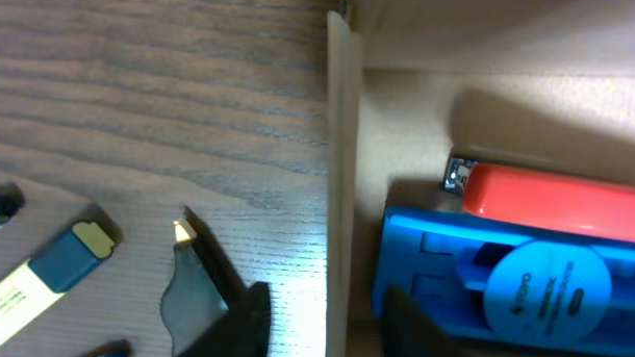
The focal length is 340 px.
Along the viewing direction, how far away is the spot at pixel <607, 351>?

Along the camera's viewing axis, the spot at pixel <607, 351> is 14.4 cm out.

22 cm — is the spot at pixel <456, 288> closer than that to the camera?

yep

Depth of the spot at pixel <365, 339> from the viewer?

The camera is separated from the spot at pixel <365, 339> by 17.4 cm.

